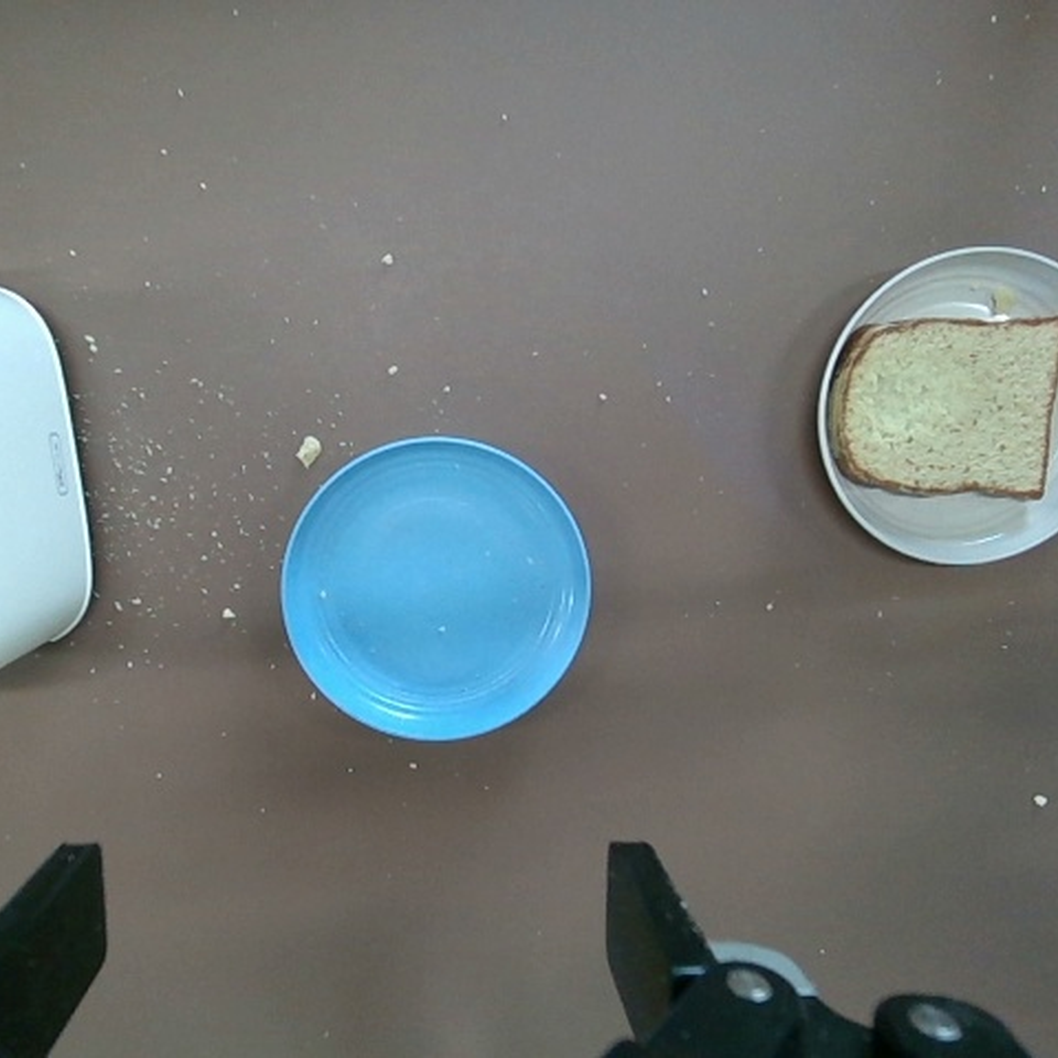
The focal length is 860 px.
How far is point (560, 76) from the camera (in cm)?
52.6
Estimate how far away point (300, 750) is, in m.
0.586
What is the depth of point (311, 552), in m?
0.552
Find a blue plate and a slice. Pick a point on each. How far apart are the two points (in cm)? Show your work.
Blue plate: pixel (437, 578), depth ≈ 56.3 cm
Slice: pixel (942, 402), depth ≈ 53.2 cm
Gap in the image plane ≈ 33.6 cm
Depth gap = 56.3 − 53.2 = 3.1 cm
Straight-line distance = √(gap in the image plane² + depth gap²) = √(33.6² + 3.1²) = 33.7 cm
